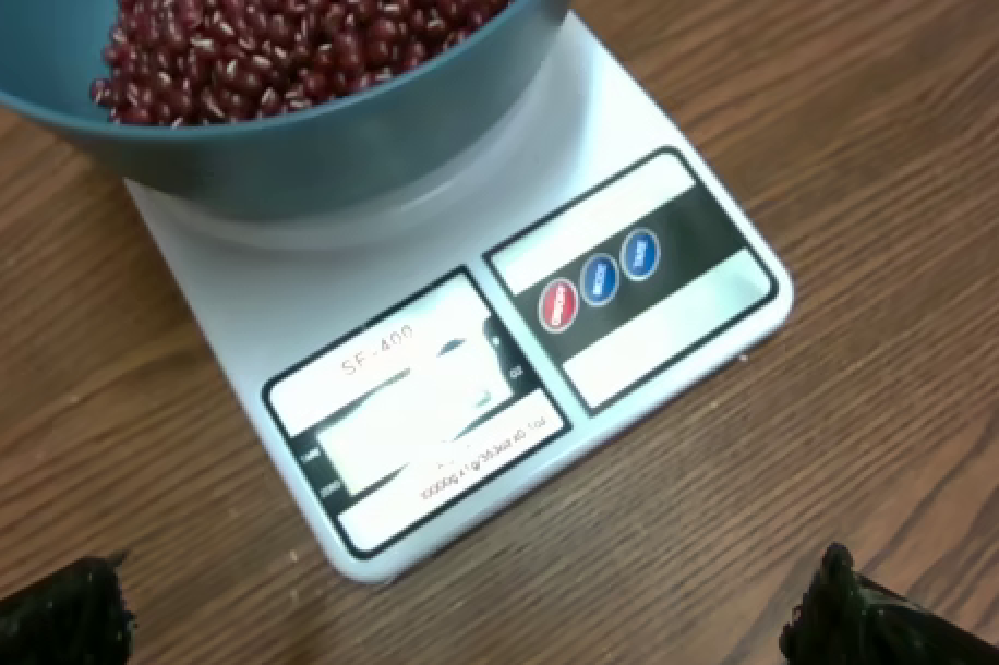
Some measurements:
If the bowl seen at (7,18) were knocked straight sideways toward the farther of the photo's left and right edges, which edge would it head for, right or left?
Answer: right
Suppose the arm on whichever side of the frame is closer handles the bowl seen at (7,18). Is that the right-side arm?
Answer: no
